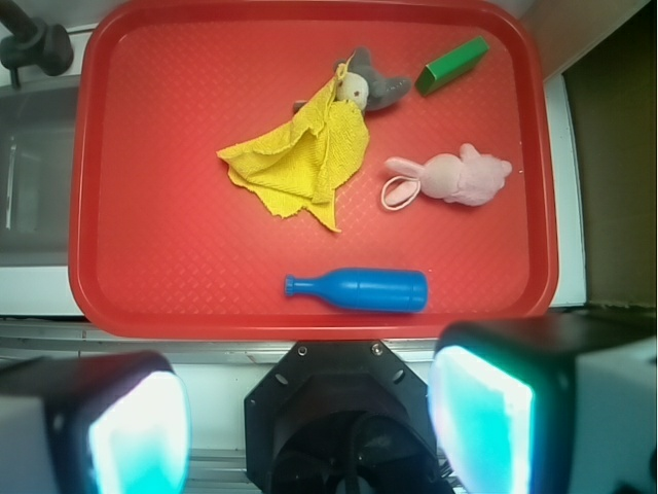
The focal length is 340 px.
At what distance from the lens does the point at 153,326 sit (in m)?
0.272

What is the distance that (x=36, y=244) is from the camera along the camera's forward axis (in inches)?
11.30

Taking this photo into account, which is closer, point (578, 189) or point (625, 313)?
point (625, 313)

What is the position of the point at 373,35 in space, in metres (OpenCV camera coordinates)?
(0.057, -0.200, 0.304)

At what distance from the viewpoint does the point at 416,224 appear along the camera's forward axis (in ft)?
0.961

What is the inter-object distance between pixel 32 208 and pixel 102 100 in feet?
0.383

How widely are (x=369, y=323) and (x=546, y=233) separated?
0.565 feet

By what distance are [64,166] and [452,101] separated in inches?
14.07

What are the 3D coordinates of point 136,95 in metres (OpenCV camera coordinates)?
(-0.160, -0.142, 0.297)

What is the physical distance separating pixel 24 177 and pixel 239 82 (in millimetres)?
216

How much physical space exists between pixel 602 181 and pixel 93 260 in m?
0.452

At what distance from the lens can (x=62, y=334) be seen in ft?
0.926

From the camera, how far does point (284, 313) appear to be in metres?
0.286

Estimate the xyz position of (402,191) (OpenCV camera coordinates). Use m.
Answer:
(0.075, -0.050, 0.283)

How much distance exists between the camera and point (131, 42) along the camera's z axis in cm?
30.0

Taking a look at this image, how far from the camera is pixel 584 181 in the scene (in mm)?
301

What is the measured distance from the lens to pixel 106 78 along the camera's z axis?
0.296 metres

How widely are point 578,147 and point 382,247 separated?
21.7 cm

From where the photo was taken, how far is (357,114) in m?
0.262
